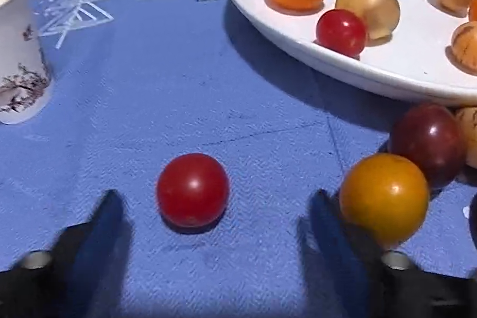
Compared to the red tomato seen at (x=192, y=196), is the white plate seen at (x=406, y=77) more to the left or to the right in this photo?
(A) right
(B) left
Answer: A
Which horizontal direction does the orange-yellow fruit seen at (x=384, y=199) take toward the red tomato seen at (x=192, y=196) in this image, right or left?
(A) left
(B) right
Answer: A
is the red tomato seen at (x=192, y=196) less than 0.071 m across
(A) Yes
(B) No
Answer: A
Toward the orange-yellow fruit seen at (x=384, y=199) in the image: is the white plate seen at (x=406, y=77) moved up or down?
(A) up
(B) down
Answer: B
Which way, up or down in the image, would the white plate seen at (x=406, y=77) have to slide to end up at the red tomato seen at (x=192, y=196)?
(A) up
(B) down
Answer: B
